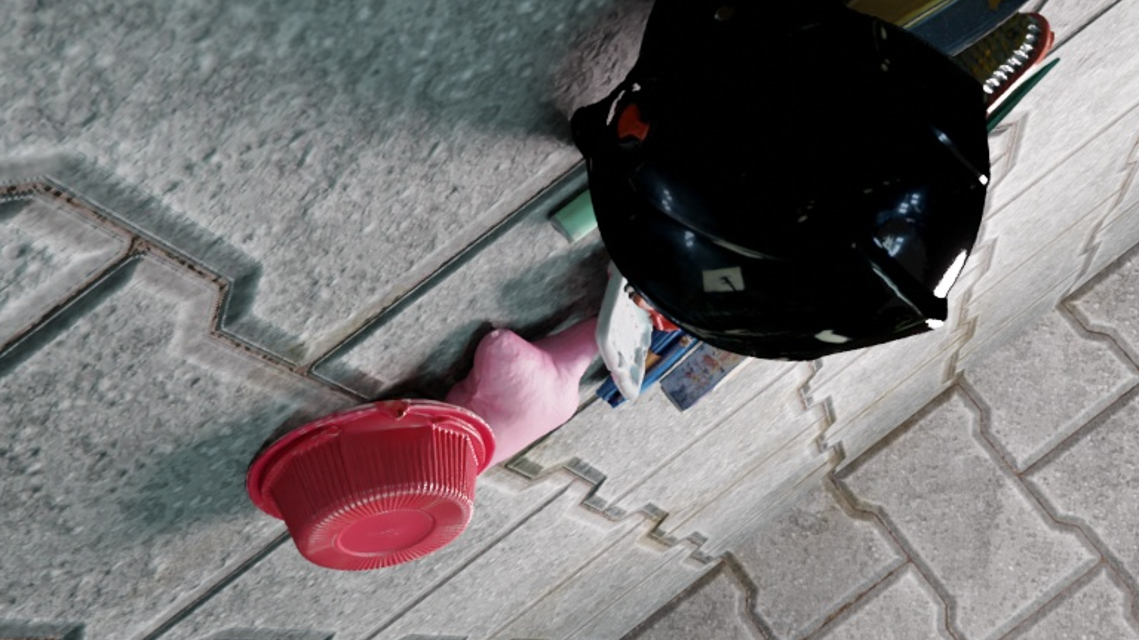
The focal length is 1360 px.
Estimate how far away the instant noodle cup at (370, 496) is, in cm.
105.2
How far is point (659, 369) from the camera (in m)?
1.36
